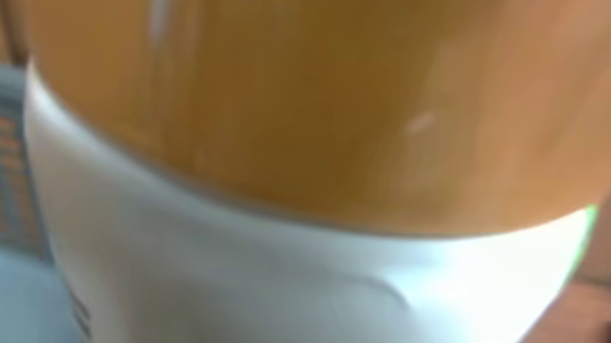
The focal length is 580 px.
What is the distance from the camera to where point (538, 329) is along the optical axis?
692 millimetres

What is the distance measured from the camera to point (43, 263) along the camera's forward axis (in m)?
0.59

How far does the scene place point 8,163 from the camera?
48.6 cm

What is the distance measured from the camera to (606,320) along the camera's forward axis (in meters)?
0.72

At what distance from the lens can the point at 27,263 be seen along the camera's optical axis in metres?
0.59

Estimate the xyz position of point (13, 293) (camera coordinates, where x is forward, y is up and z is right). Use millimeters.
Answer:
(564, -128, -306)

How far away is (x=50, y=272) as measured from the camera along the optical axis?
0.59m

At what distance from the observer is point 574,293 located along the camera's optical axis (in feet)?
2.40

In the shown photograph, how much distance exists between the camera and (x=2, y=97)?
16.84 inches

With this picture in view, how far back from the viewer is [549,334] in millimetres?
692
